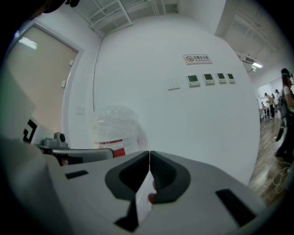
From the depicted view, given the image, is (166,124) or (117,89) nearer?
(166,124)

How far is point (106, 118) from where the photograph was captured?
0.269m

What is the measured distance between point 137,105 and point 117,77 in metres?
0.355

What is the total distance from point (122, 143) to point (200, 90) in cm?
58.3

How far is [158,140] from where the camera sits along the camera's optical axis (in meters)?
0.455

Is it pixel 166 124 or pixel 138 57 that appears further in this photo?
pixel 138 57

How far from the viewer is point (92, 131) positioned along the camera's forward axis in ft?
0.903

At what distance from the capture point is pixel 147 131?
1.569 feet

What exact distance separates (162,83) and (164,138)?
1.263 ft

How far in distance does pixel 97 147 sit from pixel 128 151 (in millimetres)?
156

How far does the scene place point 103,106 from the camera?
0.592m

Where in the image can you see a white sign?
(195, 58)

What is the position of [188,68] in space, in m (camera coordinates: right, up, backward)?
(0.305, 0.368, -0.422)

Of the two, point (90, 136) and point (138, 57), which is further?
point (90, 136)

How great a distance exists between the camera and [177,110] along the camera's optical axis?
0.436m

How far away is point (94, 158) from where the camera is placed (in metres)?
0.081

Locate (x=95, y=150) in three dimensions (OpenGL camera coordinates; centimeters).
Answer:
(-8.3, -5.3, -8.7)

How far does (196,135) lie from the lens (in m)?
0.396
